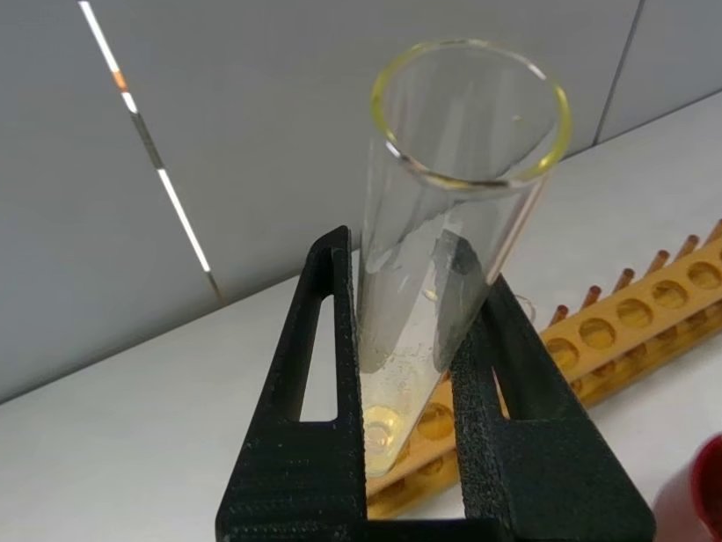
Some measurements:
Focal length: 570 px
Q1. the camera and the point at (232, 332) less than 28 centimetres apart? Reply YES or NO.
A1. NO

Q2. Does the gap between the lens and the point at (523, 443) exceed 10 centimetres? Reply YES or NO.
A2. NO

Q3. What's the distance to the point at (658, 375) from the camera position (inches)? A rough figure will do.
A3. 17

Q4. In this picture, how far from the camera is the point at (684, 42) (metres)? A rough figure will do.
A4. 0.54

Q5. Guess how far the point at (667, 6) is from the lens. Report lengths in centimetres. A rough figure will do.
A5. 49

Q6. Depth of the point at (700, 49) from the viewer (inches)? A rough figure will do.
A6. 22

